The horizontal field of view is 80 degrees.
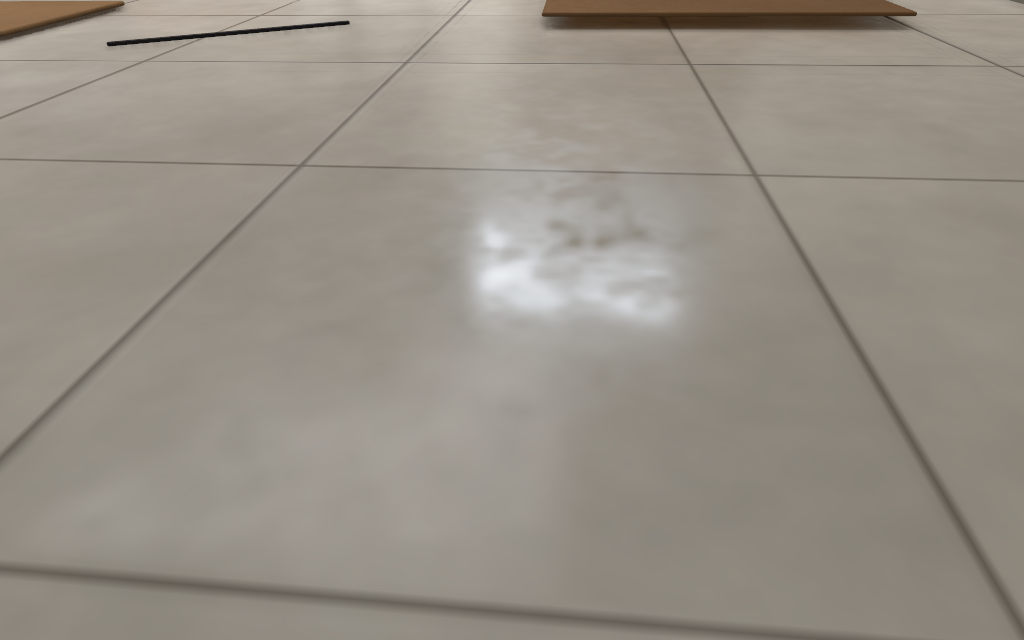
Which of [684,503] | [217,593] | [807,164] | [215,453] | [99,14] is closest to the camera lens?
[217,593]

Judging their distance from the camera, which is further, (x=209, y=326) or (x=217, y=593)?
(x=209, y=326)

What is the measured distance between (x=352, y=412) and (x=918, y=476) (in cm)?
27.9

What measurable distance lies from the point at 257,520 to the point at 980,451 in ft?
1.12

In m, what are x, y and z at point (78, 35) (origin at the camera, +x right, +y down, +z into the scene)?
(-0.871, -0.572, 1.231)

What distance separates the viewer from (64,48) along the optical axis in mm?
1128

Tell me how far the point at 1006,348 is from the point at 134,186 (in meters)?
0.71

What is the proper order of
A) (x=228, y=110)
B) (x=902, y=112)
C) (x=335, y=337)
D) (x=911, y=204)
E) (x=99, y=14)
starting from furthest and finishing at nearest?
1. (x=99, y=14)
2. (x=228, y=110)
3. (x=902, y=112)
4. (x=911, y=204)
5. (x=335, y=337)

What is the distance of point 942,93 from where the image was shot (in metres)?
0.80

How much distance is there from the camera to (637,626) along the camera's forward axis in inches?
9.07

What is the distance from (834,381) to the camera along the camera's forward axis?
34.1 centimetres

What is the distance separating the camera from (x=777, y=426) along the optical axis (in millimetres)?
314

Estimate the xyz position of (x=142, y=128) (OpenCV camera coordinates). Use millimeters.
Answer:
(-442, -229, 733)

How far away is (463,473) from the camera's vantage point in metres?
0.29

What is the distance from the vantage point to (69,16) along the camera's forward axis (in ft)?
4.45

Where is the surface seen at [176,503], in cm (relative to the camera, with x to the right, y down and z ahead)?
(-15.3, 8.4, 28.0)

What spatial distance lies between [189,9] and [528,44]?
941mm

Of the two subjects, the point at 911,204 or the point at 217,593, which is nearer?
the point at 217,593

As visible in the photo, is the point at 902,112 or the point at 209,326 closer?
the point at 209,326

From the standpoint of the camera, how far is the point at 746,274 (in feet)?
1.43

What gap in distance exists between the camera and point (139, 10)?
4.877ft

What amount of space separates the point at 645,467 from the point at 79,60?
1.21 metres

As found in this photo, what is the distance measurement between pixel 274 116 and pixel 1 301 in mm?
421
